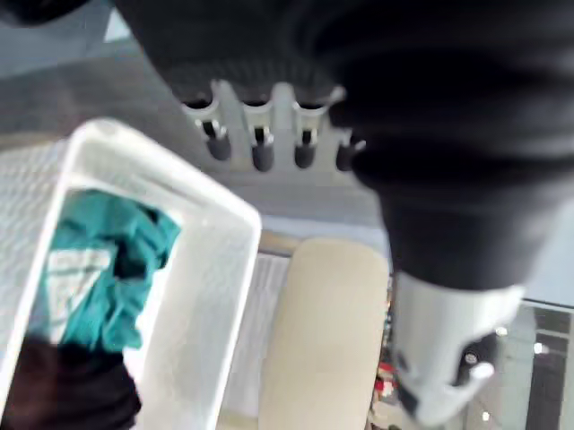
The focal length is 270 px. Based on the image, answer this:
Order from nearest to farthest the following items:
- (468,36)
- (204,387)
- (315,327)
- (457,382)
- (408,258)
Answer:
(468,36) → (408,258) → (457,382) → (204,387) → (315,327)

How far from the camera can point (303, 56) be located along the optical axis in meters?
0.06

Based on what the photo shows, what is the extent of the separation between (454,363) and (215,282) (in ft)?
1.07

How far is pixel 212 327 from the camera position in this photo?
1.170 ft

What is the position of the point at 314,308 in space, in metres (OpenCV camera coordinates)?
(0.035, 0.149, 0.470)

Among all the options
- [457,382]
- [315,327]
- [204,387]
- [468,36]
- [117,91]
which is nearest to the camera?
[468,36]

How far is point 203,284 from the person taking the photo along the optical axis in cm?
37.0

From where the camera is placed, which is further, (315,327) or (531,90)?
(315,327)

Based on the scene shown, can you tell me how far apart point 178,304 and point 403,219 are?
37.4cm

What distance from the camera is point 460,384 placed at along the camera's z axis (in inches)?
3.64

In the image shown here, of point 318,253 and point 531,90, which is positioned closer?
point 531,90

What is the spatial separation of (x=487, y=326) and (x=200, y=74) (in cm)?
9.8

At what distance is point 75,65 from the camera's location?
21.7 cm

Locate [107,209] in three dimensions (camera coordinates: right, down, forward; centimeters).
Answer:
(-18.9, -1.4, 27.3)

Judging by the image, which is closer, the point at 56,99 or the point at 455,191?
the point at 455,191

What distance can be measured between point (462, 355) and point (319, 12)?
0.295 feet

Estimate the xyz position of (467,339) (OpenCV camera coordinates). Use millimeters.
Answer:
(39, 26, 61)

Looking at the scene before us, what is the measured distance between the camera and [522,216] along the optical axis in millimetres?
47

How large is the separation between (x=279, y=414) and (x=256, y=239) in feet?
0.95

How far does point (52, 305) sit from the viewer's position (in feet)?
0.75

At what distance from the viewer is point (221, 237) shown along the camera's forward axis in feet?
1.23

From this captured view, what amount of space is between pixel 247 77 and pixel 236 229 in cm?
30.3

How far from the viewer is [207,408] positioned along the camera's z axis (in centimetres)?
33.8
